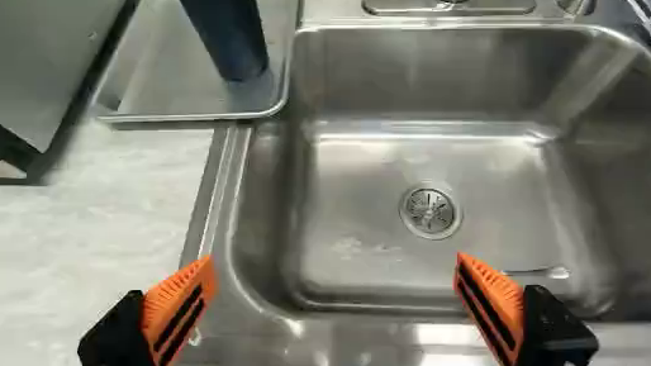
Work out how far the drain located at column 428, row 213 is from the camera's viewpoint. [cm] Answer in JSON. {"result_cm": 52.9}
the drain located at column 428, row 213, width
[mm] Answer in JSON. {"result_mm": 105}
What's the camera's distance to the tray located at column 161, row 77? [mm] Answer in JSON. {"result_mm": 395}
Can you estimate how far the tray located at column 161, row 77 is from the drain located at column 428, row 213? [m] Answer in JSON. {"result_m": 0.453}
